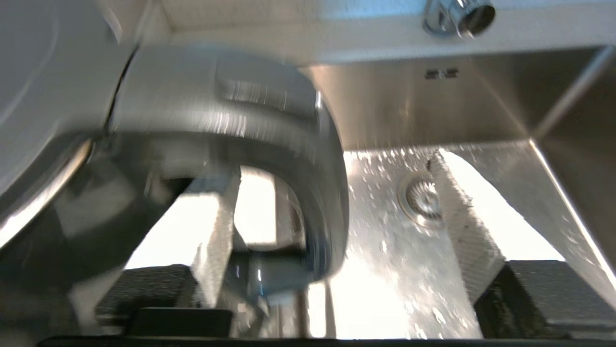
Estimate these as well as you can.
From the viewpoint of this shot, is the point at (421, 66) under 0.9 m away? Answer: Yes.
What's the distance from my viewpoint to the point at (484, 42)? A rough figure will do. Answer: Roughly 46 cm.
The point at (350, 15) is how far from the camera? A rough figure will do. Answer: Roughly 47 cm.
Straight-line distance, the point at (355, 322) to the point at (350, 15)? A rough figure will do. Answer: Roughly 46 cm.
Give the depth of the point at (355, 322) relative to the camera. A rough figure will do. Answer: Roughly 47 cm.
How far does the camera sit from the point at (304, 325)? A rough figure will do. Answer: Roughly 47 cm.
